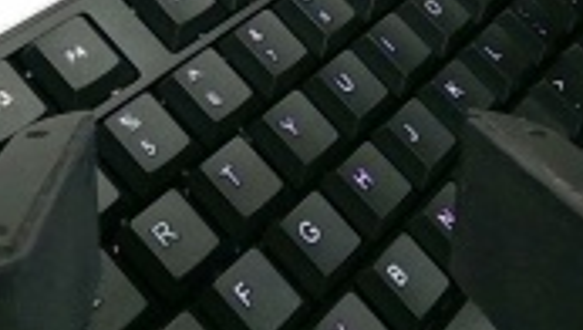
Depth estimate for the surface at column 75, row 109, please. In centimeters, please. A rough figure will do.
14 cm
Would you say the surface at column 96, row 247 or the surface at column 180, row 324 is farther from the camera?
The surface at column 180, row 324
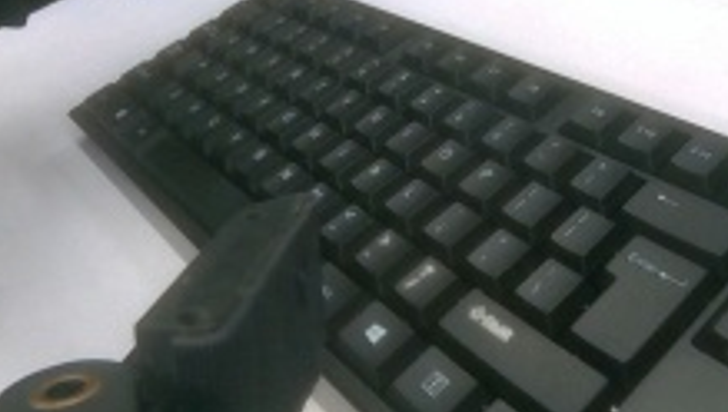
Depth estimate for the surface at column 61, row 78, please. In centimeters, please. A rough figure will do.
42 cm
Would you say the surface at column 546, row 310 or the surface at column 427, row 117 is farther from the camera?
The surface at column 427, row 117
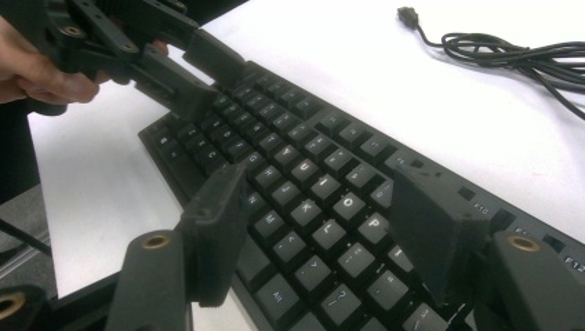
Depth estimate for the surface at column 540, row 246, please. In centimeters, please. A rough figure will do.
6 cm
Would you say the surface at column 385, row 146 or the surface at column 276, row 57 is farther from the camera?
The surface at column 276, row 57
